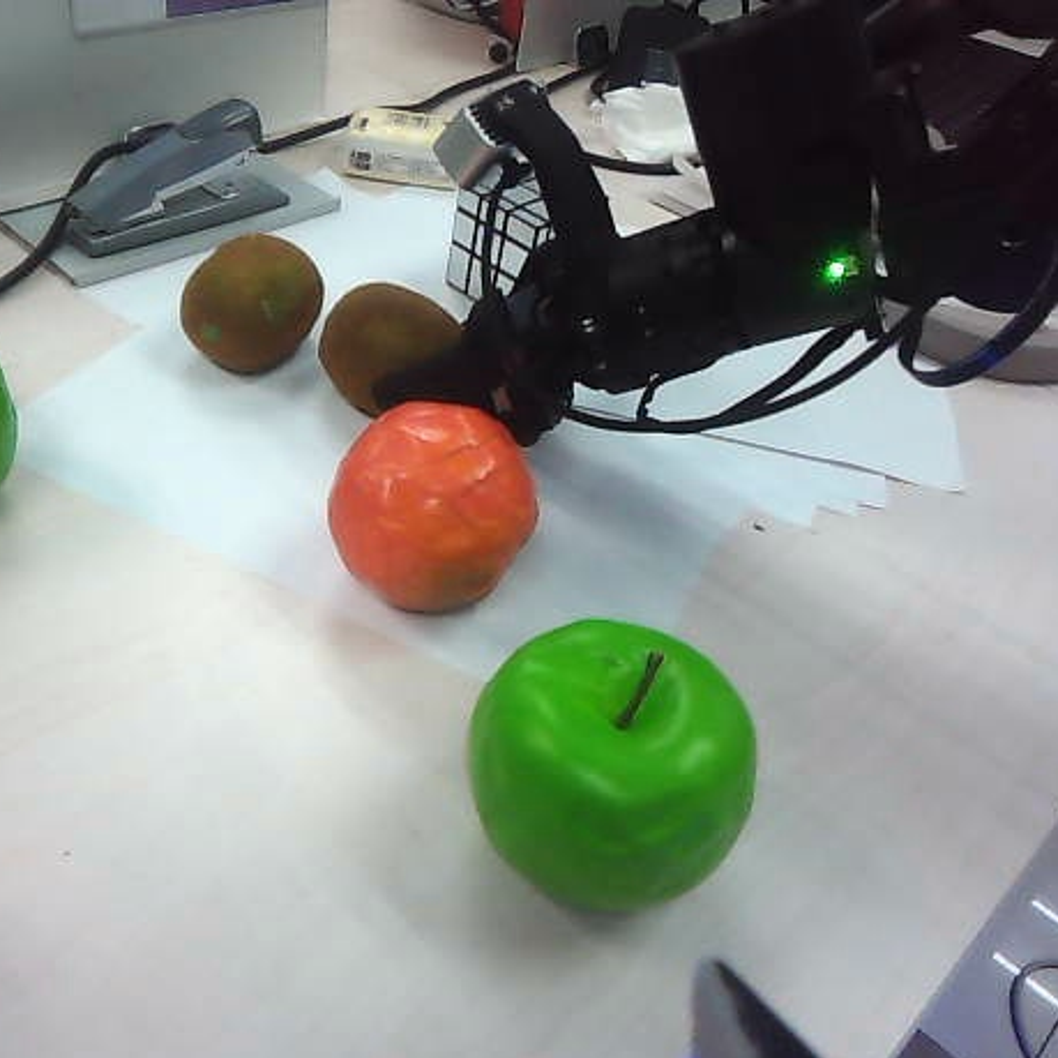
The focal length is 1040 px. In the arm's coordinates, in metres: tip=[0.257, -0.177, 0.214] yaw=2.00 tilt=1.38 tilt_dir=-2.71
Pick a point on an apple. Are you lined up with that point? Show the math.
Apple: at (611, 736)
Spot straight below the gripper: below the picture
Error right in the picture ≈ 0.069 m
Error up in the picture ≈ 0.137 m
Picture right, in the arm's axes = (cos(yaw), sin(yaw)) = (cos(2.00), sin(2.00)) = (-0.416, 0.909)
Picture up, in the arm's axes = (-sin(yaw), cos(yaw)) = (-0.909, -0.416)
Move = error right × picture right + error up × picture up = 0.069 × (-0.416, 0.909) + 0.137 × (-0.909, -0.416) = (-0.153, 0.006) m
Target = tip + move = (0.257, -0.177) + (-0.153, 0.006) = (0.104, -0.171) m
Length of the move = √((-0.153)² + 0.006²) = 0.153 m
Lined up (within 0.02 m)? 0.153 ≥ 0.02, so no
